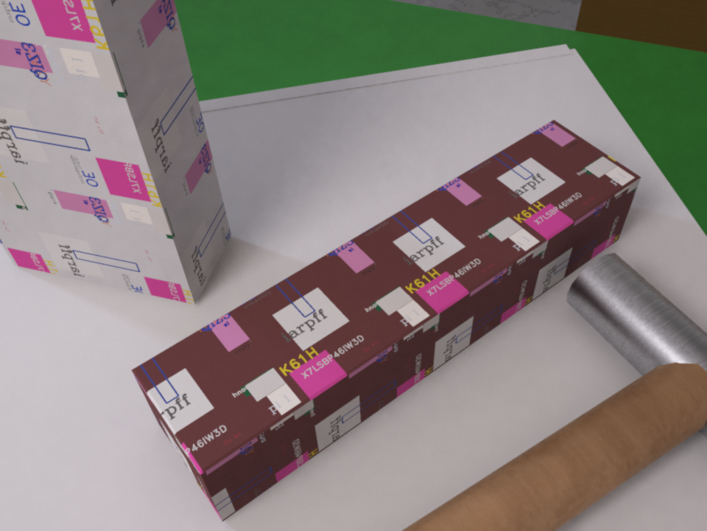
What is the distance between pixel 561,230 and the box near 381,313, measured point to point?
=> Approximately 0.077m
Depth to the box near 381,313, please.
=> Approximately 0.251m
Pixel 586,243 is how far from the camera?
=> Approximately 0.297m
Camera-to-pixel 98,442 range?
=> Approximately 0.267m
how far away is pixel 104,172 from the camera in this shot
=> Approximately 0.254m
